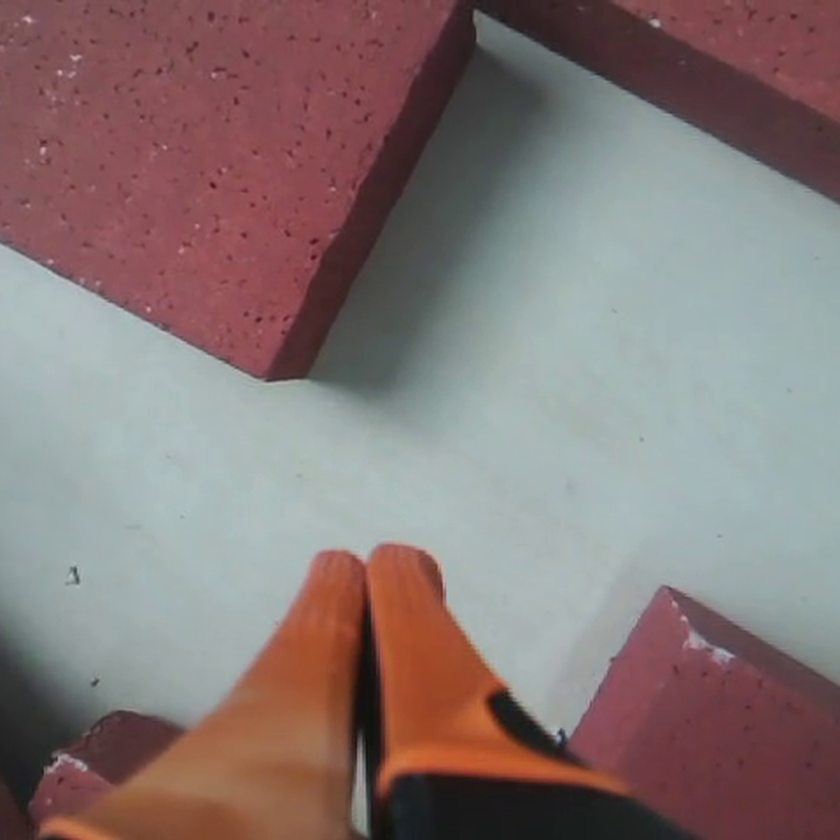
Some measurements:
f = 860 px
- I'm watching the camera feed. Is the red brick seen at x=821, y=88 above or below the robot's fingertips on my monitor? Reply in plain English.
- The red brick seen at x=821, y=88 appears above the robot's fingertips in the picture.
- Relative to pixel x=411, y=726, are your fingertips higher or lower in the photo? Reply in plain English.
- The fingertips are higher in the photo.
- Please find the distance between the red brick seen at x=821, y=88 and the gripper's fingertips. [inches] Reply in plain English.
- Straight-line range from the fingertips to the red brick seen at x=821, y=88: 6.7in.
